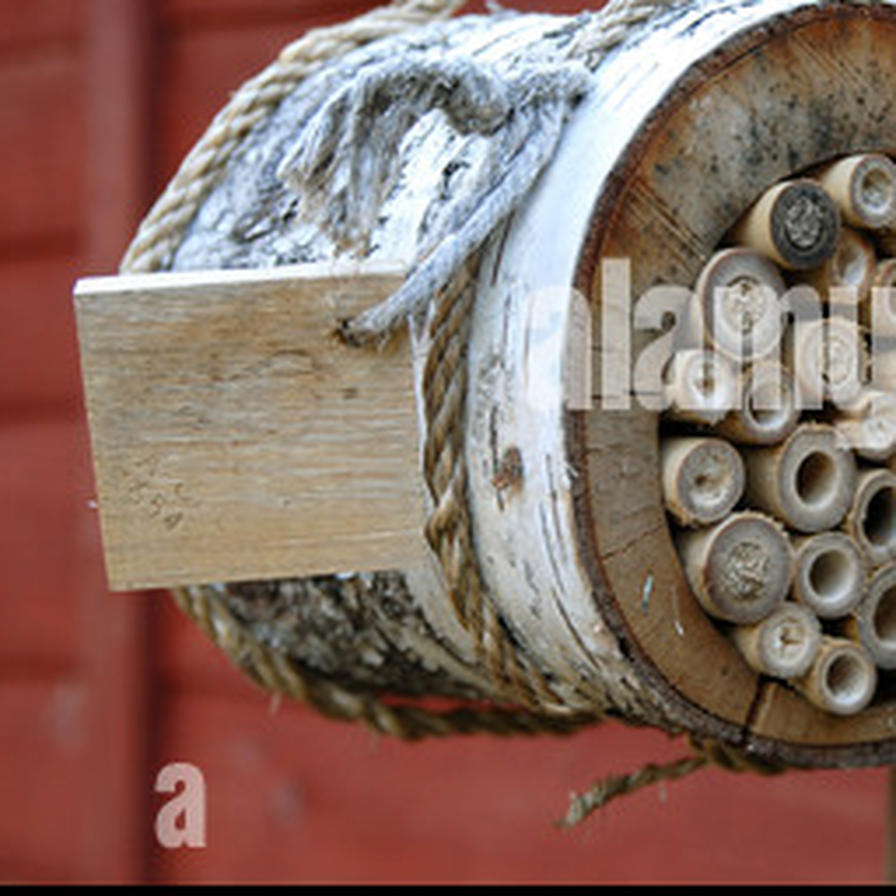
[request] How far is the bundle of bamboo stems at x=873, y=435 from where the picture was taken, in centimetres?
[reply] ~48.2 cm
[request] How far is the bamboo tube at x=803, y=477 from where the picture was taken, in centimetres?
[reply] ~48.4 cm
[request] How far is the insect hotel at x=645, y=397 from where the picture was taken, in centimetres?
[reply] ~46.2 cm
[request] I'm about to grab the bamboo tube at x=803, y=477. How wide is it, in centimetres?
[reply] ~2.1 cm
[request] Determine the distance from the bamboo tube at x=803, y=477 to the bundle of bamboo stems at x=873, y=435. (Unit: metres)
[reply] ~0.016 m
